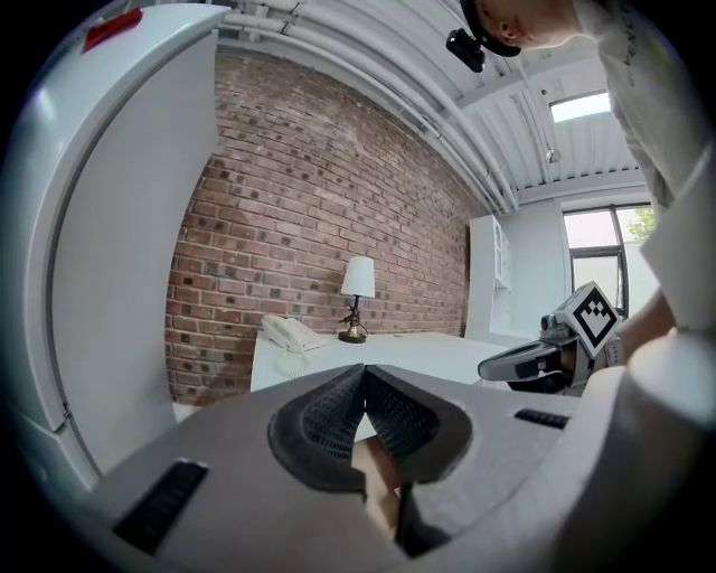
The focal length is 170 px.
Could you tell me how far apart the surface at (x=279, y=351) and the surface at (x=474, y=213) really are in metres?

2.423 metres

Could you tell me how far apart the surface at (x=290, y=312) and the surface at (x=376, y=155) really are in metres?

1.110 metres

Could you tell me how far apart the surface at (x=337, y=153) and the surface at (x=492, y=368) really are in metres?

1.114 metres

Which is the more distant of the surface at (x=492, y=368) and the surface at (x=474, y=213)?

The surface at (x=474, y=213)

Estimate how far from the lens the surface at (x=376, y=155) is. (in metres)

0.966 metres

